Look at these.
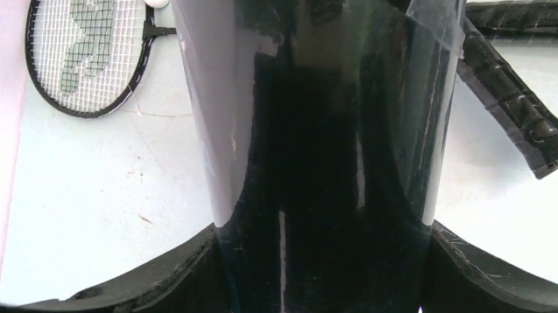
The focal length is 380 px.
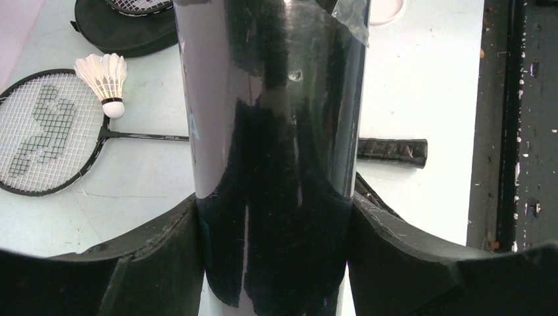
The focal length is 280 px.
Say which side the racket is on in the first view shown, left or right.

Left

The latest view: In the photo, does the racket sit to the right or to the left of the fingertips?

Left

